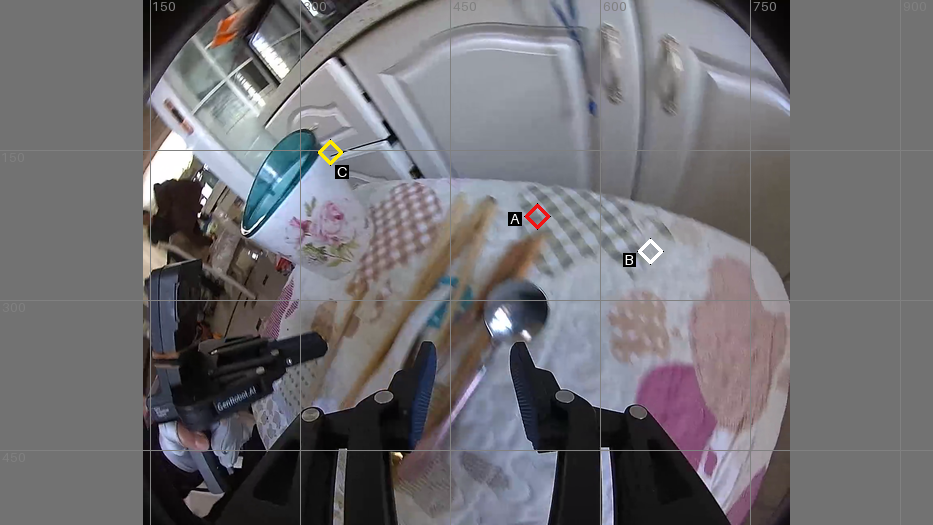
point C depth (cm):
50
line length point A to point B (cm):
9
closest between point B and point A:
point B
